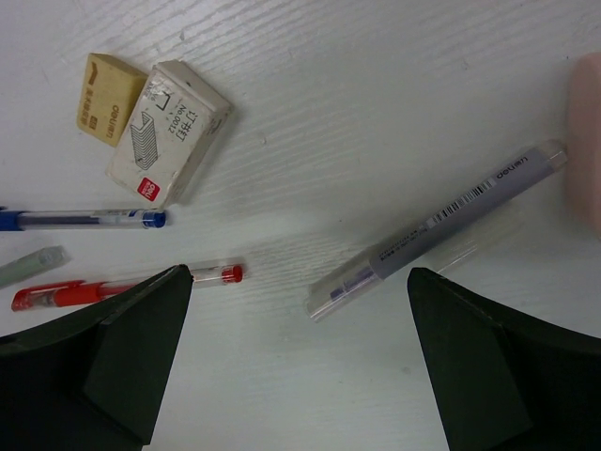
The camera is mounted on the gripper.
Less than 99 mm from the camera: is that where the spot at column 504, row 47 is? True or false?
false

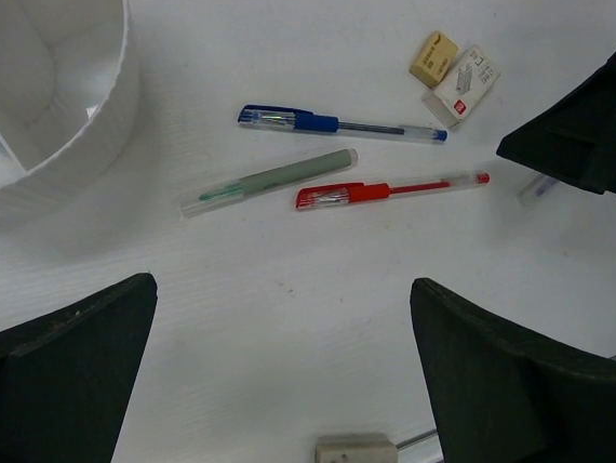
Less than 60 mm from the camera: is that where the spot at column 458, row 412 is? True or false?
false

